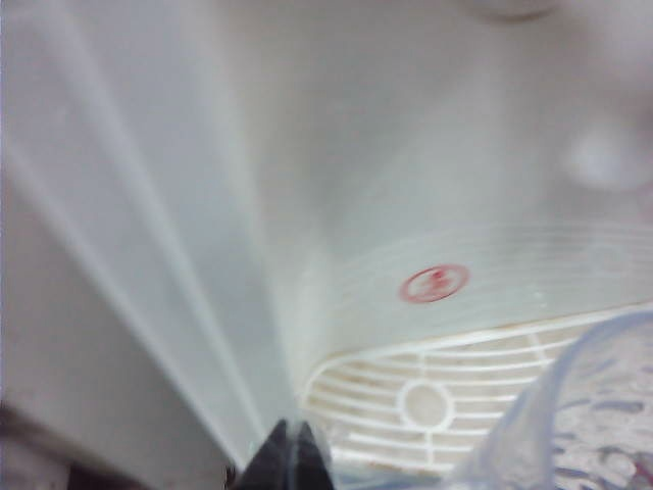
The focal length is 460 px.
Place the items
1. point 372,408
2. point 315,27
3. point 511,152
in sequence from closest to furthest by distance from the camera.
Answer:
point 315,27 < point 511,152 < point 372,408

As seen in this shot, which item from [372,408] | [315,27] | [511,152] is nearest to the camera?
[315,27]

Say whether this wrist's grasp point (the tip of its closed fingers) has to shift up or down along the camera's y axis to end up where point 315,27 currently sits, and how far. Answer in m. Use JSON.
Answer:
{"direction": "up", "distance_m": 0.081}

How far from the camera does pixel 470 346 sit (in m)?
0.23

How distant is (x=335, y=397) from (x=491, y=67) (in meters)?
0.16

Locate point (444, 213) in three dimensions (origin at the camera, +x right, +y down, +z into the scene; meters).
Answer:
(0.035, -0.010, 0.148)

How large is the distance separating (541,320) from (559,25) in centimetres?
15.8

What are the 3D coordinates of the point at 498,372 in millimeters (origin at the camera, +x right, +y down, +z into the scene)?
(77, 60, 220)

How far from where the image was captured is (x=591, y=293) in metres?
0.21

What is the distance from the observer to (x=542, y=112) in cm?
12.1

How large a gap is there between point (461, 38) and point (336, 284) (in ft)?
0.31

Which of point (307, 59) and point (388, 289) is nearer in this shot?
point (307, 59)

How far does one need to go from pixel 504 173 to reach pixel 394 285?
0.06 m

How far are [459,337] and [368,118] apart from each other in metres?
0.14

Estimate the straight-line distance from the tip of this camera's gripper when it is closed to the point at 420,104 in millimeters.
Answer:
80

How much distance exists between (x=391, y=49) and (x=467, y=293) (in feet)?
0.39

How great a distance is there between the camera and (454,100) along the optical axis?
0.369 ft

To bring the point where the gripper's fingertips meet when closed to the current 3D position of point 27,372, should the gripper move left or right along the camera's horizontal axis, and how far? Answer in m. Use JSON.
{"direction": "left", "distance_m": 0.142}

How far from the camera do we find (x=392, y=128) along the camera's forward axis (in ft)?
0.38

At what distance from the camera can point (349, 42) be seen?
0.10 m

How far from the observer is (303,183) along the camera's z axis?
12.6cm

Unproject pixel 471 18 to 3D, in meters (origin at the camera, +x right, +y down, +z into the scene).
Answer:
(0.029, -0.048, 0.097)

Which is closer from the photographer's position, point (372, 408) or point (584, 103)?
point (584, 103)

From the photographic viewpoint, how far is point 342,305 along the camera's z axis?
18.2 cm

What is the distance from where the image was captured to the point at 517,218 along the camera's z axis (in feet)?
0.52

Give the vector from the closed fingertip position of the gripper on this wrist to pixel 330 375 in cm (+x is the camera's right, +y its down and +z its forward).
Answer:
(0.7, 2.3, 12.4)
